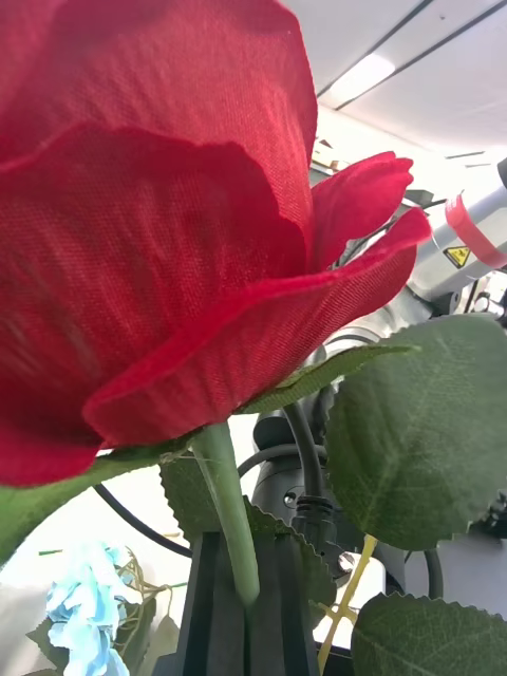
The surface at (134, 596) lies at roughly 0.3 m from the camera.
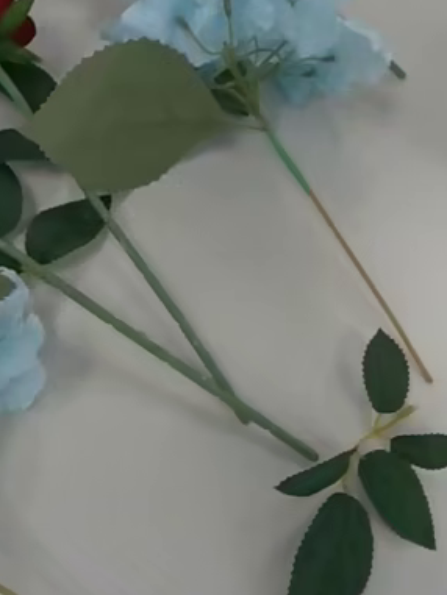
The surface at (97, 587) lies at roughly 0.3 m from the camera.
